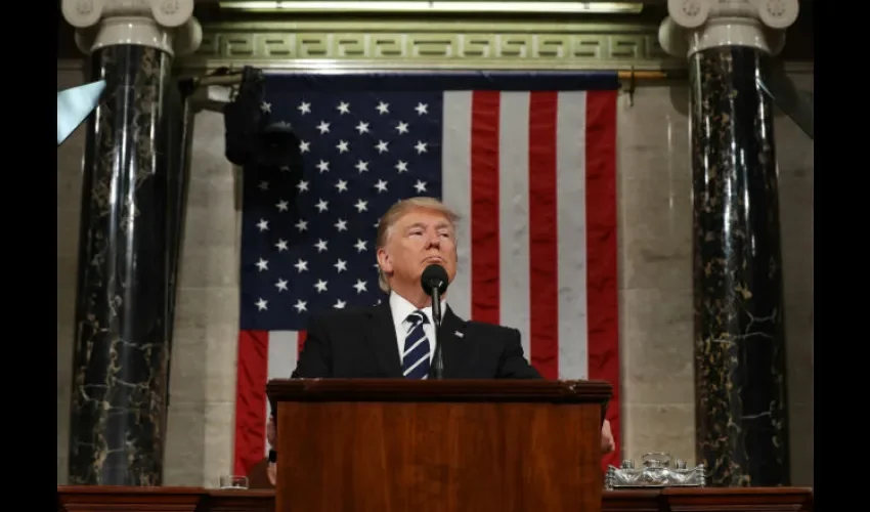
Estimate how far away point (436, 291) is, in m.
8.133
